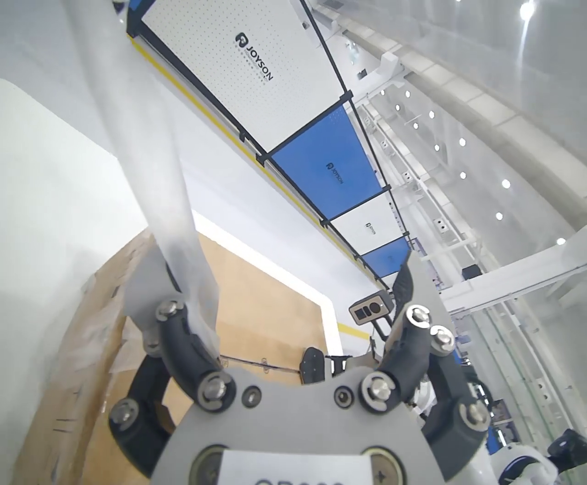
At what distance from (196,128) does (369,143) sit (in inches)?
72.08

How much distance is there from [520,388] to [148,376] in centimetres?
778.2

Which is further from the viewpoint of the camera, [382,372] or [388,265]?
[388,265]

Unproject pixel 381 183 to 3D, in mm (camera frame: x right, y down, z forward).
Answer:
(1171, -826, 3052)

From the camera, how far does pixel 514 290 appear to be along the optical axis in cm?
426.1

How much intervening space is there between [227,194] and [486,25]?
6035mm

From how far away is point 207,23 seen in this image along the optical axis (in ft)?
5.256

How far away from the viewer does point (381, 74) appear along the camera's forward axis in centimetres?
611.2

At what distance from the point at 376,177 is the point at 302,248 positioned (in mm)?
1436

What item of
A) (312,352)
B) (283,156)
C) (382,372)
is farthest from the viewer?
(283,156)

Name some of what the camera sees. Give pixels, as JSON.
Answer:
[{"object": "pale translucent strip", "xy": [151, 175]}]

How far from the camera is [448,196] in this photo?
628.5 cm

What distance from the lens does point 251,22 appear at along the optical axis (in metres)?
1.621

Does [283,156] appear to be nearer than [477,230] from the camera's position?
Yes

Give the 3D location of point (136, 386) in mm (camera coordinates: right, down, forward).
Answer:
(-57, 50, 73)

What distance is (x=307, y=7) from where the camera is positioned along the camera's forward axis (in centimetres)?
159.9

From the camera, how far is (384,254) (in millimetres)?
4374

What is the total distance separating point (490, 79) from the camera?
4273mm
